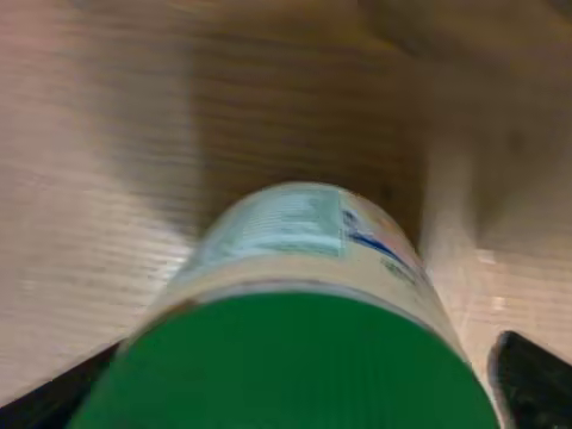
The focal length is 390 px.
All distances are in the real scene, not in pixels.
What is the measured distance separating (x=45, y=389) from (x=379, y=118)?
0.091 metres

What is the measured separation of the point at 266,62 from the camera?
0.099 meters

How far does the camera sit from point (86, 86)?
10.5cm

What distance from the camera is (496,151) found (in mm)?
101

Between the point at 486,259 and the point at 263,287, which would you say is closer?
the point at 263,287

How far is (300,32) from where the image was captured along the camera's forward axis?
9.6 cm

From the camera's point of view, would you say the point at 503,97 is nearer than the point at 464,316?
Yes

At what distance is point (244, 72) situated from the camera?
0.330 ft

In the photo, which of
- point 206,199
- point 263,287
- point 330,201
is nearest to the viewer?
point 263,287

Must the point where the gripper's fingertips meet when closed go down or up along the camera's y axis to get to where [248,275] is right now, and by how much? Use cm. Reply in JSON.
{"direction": "up", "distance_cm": 2.4}

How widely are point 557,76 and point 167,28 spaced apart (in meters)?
0.099

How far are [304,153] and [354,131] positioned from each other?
0.015 meters

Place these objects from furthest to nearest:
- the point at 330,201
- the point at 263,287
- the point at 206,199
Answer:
the point at 206,199 > the point at 330,201 > the point at 263,287

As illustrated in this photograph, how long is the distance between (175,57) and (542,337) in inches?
5.55

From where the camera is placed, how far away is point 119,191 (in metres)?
0.116

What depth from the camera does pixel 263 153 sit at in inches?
4.25

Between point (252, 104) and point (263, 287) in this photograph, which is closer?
point (263, 287)

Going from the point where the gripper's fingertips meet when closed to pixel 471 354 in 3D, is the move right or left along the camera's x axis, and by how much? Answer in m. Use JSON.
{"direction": "right", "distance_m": 0.055}

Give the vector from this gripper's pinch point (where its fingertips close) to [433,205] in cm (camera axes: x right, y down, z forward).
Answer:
(3.4, -3.6, 1.3)

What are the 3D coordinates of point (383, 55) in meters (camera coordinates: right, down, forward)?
(0.025, -0.040, 0.095)

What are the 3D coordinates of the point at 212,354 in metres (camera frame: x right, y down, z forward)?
(-0.009, 0.018, 0.052)

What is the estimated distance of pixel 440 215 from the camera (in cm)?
10.9

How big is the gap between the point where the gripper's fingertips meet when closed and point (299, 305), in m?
0.046

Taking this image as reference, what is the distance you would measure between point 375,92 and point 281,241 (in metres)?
0.052

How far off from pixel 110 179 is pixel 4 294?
0.189 ft

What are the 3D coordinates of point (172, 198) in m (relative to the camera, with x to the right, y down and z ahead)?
(-0.032, -0.005, 0.115)

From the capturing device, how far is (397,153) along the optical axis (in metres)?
0.104
